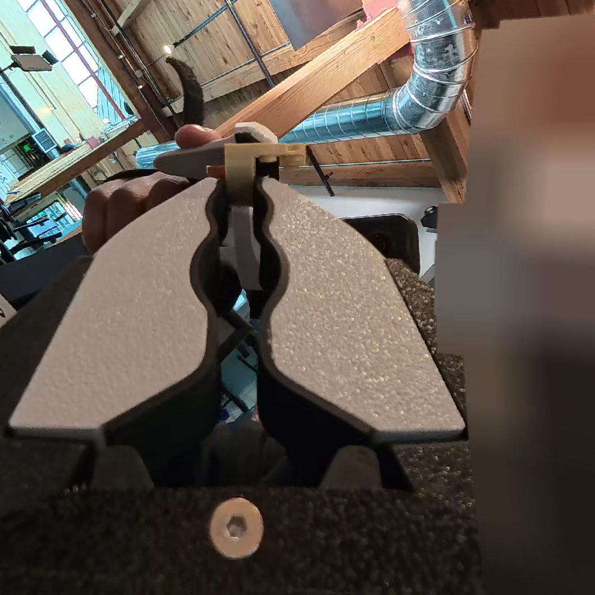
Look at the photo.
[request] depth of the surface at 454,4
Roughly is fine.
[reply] 1.79 m
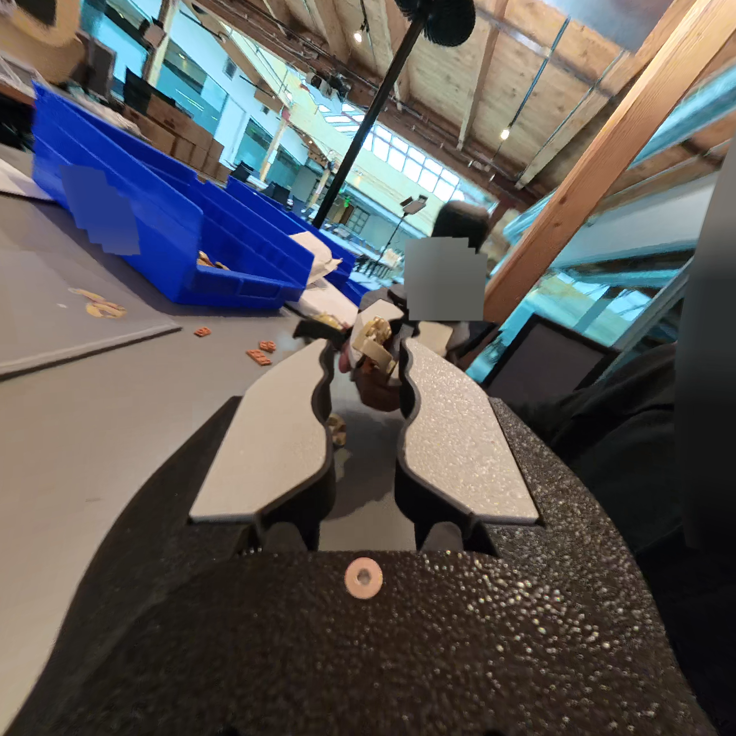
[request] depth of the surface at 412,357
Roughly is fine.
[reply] 0.11 m
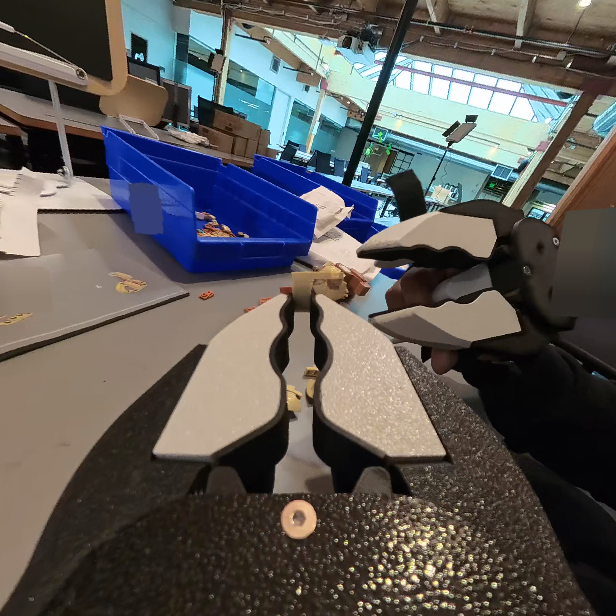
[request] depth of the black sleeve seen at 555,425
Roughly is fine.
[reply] 0.27 m
